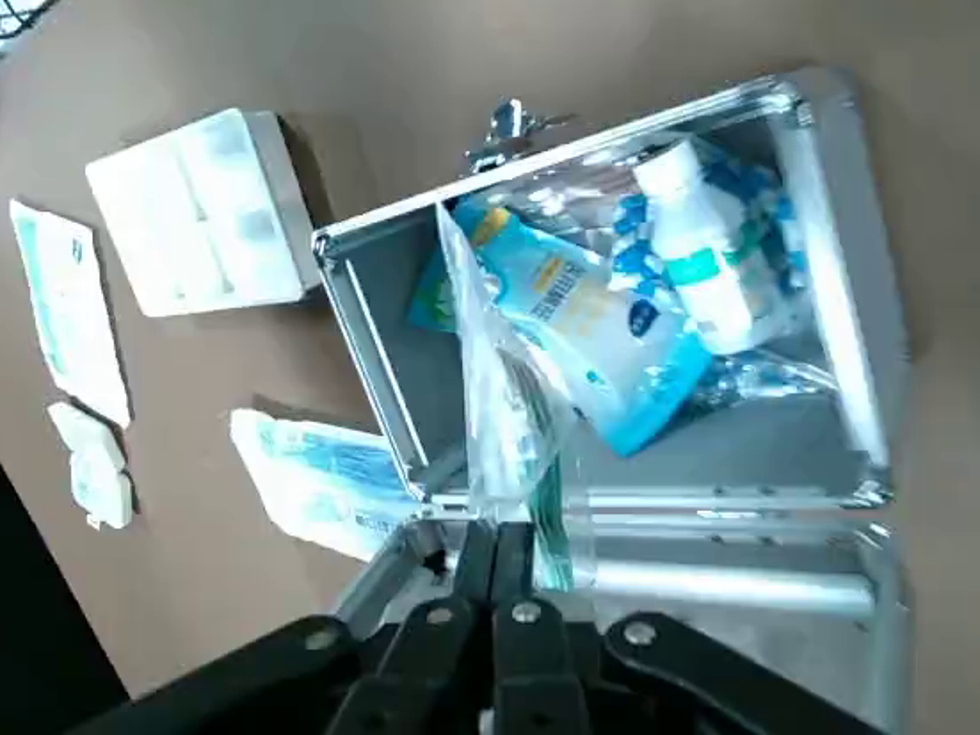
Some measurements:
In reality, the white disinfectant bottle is 4.6cm wide.
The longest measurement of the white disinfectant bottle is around 9.5cm.
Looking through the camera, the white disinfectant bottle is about 30.3cm away.
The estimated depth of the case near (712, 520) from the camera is 28.6cm.
